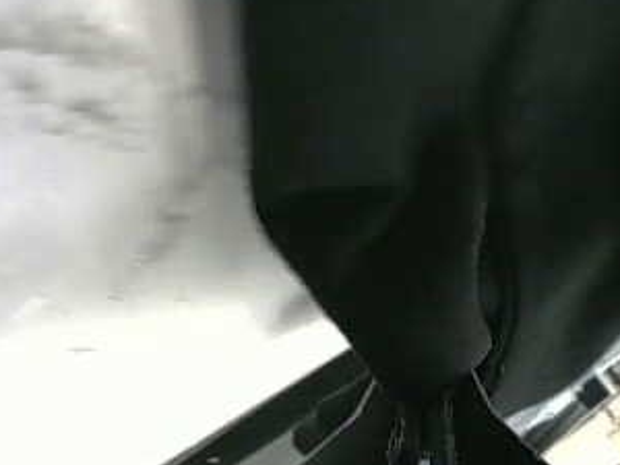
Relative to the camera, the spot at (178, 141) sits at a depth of 4.0 inches.
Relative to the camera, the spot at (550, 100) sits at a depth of 5.1 inches.
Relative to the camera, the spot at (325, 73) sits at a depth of 4.0 inches.
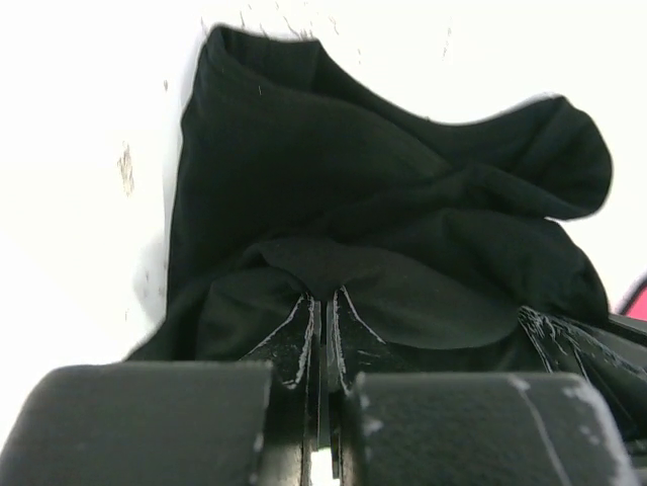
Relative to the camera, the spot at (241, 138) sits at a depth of 6.0 inches.
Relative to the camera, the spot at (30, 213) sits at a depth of 5.5 inches.
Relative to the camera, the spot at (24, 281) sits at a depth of 6.0 inches.
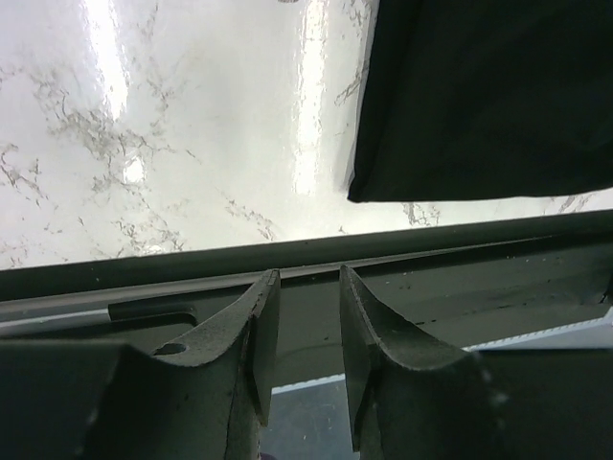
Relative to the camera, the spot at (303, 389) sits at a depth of 13.4 inches.
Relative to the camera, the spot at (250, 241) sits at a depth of 9.5 inches.
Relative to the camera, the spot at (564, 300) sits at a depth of 15.0 inches.
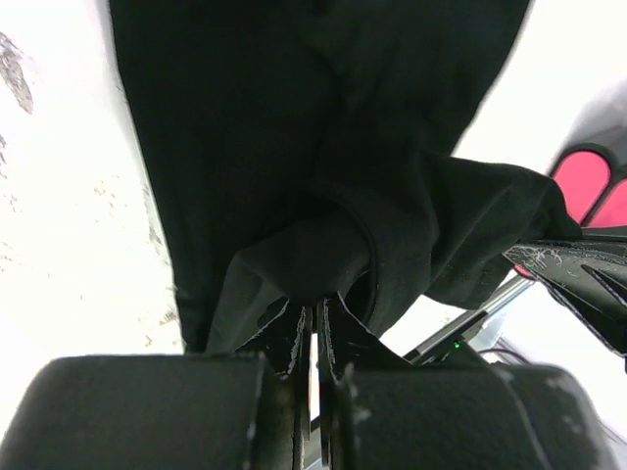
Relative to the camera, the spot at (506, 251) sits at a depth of 8.1 inches.
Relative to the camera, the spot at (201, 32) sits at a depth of 5.2 inches.
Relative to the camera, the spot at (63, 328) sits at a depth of 7.0 inches.
